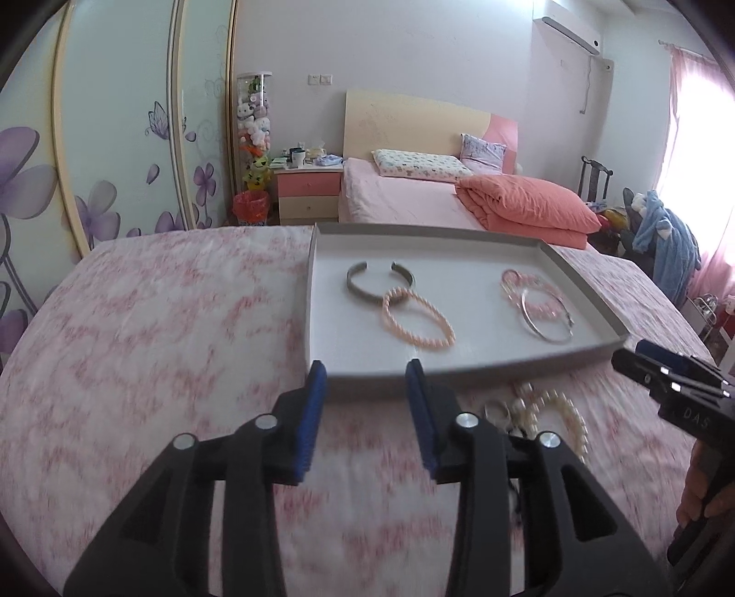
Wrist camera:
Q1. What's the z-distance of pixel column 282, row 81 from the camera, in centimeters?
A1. The depth is 155.1 centimeters.

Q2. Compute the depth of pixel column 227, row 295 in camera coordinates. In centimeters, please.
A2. The depth is 25.5 centimeters.

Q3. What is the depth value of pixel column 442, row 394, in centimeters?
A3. It's about 9.0 centimeters away.

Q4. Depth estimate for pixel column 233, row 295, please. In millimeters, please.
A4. Roughly 257 millimeters.

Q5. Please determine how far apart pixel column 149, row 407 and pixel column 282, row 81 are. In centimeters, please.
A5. Straight line: 223.9 centimeters.

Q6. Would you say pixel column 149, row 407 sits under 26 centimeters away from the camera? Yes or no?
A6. yes

